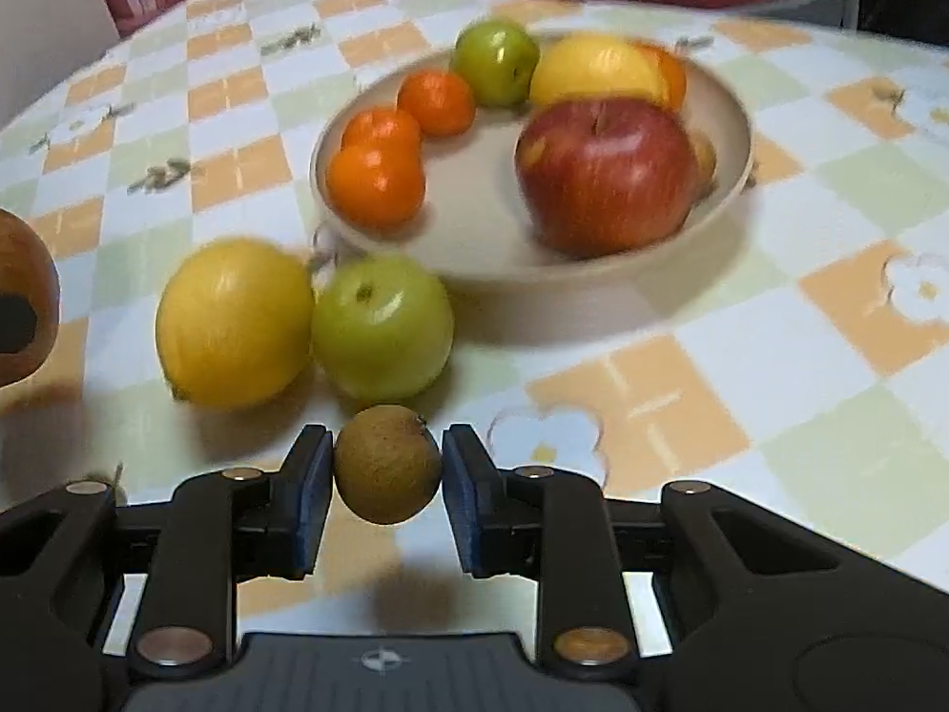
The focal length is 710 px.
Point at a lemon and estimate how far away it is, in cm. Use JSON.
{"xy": [235, 322], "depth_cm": 22.4}
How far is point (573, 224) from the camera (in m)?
0.234
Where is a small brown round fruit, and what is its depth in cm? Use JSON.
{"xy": [387, 463], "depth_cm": 12.7}
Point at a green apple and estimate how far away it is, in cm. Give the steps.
Pixel: (382, 324)
Edge pixels: (311, 331), (454, 331)
Span in the image = 454 - 311 = 143 px
Physical span ~ 4.6 cm
Distance from the camera = focal length * physical span / span in the image = 710 * 4.6 / 143 = 22.8 cm
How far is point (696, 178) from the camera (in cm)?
22.7
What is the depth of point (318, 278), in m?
0.303
